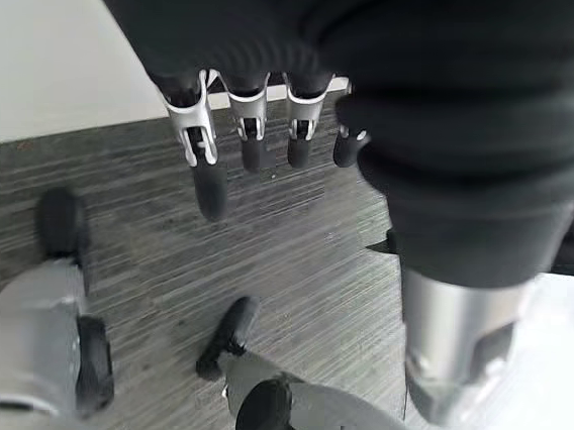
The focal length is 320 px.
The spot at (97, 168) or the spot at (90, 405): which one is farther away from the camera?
That's the spot at (97, 168).
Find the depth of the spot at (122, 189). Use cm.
59.6 cm from the camera.
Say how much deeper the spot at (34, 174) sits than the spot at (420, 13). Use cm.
Roughly 48.6 cm.
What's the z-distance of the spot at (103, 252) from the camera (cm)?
The depth is 57.7 cm.
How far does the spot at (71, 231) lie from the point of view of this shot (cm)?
Roughly 53.4 cm from the viewpoint.
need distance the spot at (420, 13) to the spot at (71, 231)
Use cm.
About 62.0 cm apart.
